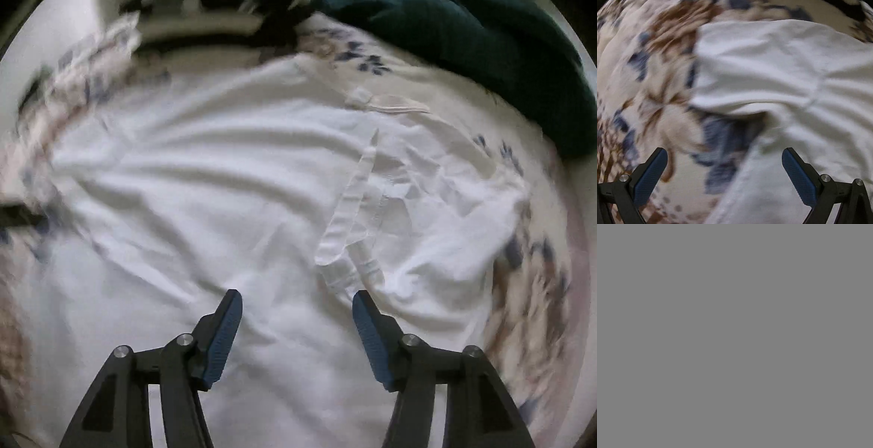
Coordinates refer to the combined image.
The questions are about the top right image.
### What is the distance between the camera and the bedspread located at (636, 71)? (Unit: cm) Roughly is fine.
It's 20 centimeters away.

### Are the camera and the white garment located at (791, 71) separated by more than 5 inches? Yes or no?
Yes.

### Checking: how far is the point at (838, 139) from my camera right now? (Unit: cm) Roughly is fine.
About 16 centimeters from the camera.

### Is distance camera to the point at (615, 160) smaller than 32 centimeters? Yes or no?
Yes.

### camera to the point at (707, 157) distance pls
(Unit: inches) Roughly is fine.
Its depth is about 7 inches.

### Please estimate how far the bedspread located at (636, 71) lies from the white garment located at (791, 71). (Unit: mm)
I get 264 millimeters.

